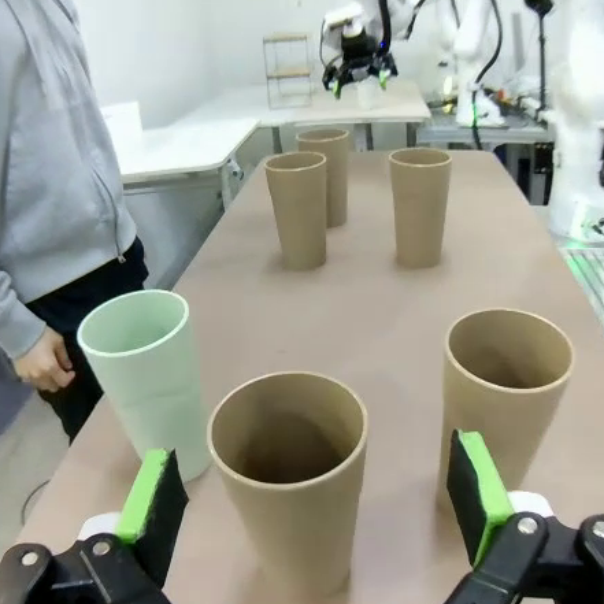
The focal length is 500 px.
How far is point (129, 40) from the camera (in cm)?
223.4
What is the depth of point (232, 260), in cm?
78.9
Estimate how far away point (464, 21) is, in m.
1.792
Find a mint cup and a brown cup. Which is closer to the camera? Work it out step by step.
Mint cup: at (170, 411), depth ≈ 38.0 cm
Brown cup: at (288, 434), depth ≈ 30.7 cm
Compare the depths: 30.7 < 38.0
Closer: brown cup
